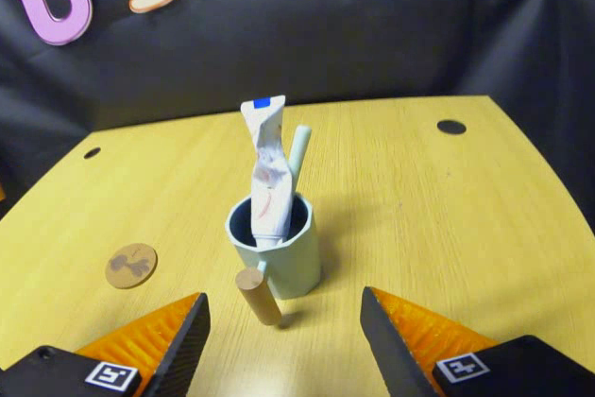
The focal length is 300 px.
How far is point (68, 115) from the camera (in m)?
0.69
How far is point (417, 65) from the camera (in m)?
0.60
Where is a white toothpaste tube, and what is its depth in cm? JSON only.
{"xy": [263, 111], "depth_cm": 26.8}
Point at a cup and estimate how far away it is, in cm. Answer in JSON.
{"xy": [292, 271], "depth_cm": 25.7}
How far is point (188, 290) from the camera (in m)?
0.31
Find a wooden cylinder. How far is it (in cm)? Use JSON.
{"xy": [249, 279], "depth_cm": 20.5}
